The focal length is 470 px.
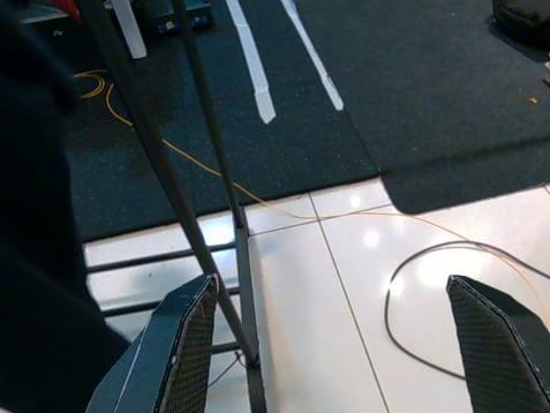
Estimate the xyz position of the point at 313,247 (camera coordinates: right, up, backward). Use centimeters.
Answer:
(8.7, -9.2, -106.0)

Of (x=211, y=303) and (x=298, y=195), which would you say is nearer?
(x=211, y=303)

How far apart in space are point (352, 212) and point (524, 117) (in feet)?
1.95

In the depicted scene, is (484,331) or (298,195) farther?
(298,195)

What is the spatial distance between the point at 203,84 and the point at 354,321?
0.54 metres

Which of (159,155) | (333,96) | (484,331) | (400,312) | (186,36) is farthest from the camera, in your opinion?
(333,96)

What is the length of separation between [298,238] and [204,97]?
0.46m

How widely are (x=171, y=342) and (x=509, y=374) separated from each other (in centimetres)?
6.1

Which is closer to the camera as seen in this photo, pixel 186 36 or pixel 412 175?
pixel 186 36

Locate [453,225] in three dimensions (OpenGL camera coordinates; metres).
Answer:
(0.414, -0.043, -1.066)

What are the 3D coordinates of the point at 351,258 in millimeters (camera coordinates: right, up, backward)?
(169, -116, -1031)

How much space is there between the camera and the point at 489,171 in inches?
45.84

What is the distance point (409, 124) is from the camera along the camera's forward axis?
129.7 centimetres

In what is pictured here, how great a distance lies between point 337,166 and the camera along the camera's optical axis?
1212mm

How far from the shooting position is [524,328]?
0.08 metres

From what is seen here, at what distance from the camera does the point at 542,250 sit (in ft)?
3.27

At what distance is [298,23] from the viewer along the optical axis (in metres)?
1.70

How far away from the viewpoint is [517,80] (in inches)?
54.64

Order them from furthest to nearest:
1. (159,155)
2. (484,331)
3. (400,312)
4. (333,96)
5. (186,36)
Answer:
(333,96) → (400,312) → (186,36) → (159,155) → (484,331)

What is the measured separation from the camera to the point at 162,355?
0.08 meters

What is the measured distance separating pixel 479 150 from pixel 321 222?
475mm

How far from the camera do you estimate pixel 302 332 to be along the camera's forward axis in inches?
36.35
